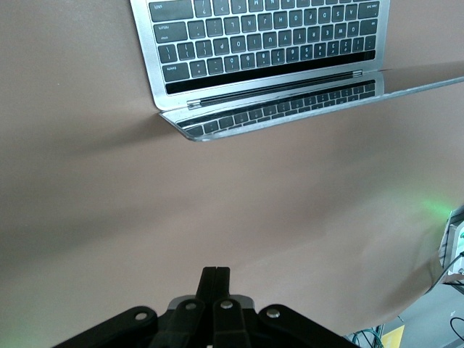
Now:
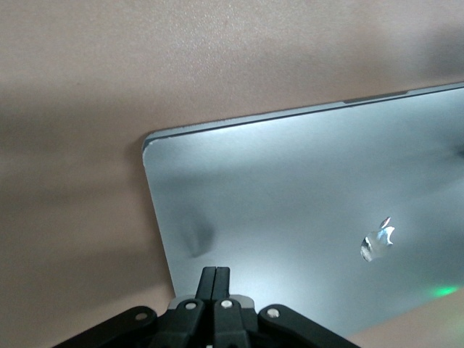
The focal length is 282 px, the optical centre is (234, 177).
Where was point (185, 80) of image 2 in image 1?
out of view
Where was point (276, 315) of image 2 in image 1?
on the gripper
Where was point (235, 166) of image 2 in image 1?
out of view
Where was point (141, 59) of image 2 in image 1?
out of view
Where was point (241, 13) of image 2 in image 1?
out of view
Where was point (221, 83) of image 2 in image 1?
out of view
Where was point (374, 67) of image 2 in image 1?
out of view
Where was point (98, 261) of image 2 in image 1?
out of view
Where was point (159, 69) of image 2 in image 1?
out of view
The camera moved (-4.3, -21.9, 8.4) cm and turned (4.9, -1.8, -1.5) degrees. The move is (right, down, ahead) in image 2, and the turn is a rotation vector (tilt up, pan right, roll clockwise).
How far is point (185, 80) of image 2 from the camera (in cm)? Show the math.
Same point in image 1: out of view, so can't triangulate
Depth by eye ≈ 14.7 cm
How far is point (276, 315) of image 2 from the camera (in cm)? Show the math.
Same point in image 1: it moves with the camera, so can't triangulate
Depth by eye ≈ 10.7 cm
